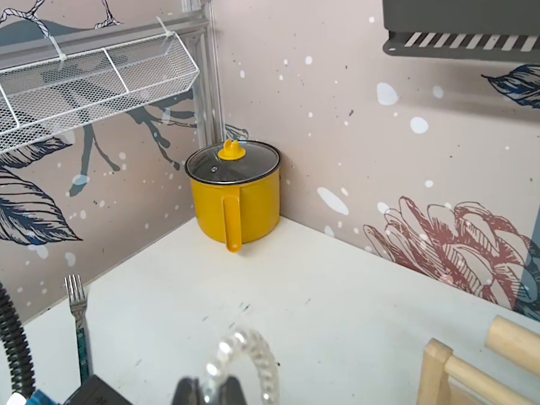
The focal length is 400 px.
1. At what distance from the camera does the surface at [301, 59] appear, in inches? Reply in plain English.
26.4 in or so.
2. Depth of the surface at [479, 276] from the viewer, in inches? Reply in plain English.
25.2 in, roughly.
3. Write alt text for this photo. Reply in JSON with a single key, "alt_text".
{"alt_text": "A yellow lidded pot on a white table in a corner with floral wallpaper, with a fork lying to the left and a white mesh basket above."}
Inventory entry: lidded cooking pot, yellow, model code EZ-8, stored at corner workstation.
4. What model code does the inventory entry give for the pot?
EZ-8
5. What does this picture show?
A yellow pot with a clear lid sits in the corner of a white table against floral-patterned walls, with a fork to the left and pale wooden bars at the lower right.
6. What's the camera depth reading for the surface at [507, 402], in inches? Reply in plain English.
12.7 in or so.
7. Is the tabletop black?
No, it's white.
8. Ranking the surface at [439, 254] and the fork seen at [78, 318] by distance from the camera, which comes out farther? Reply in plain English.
The surface at [439, 254] is farther.
